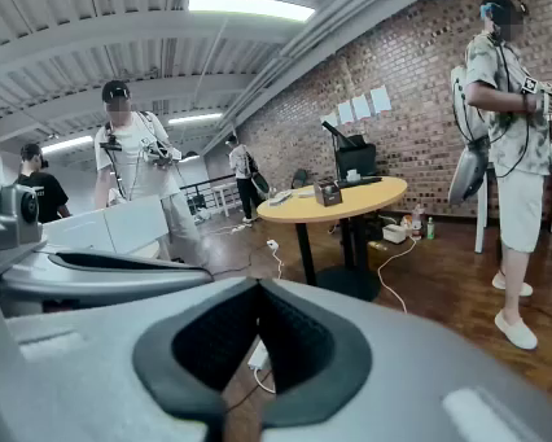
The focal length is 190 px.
Looking at this photo, would you say the point at 297,4 is nearer to the camera than the point at 389,103?
[A] No
[B] Yes
B
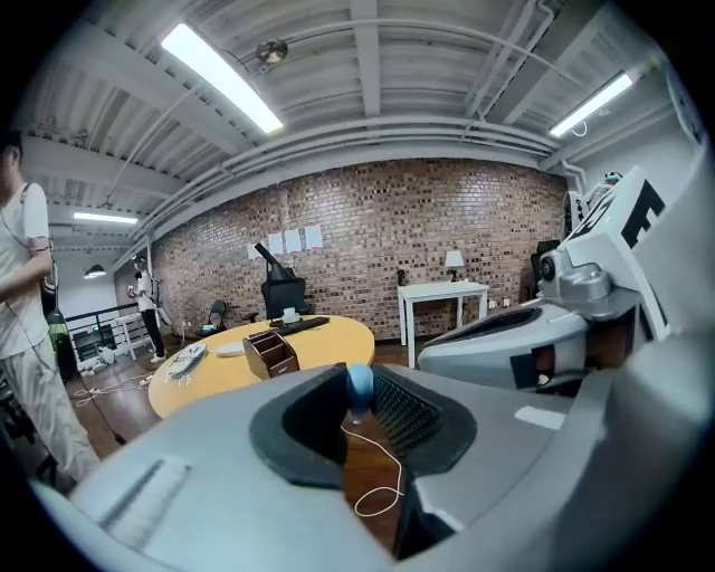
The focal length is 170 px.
Looking at this photo, would you say the point at 484,242 is nearer to the camera than the point at 215,313?
[A] No
[B] Yes
B
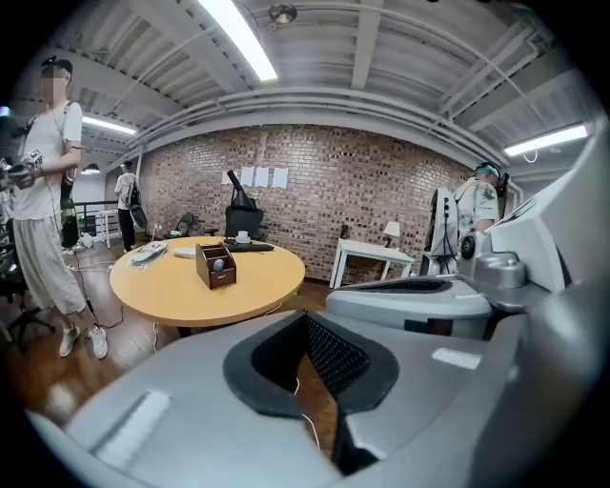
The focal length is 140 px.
Looking at this photo, would you say the point at 344,235 is nearer to the camera than the point at 209,226?
[A] Yes
[B] No
A
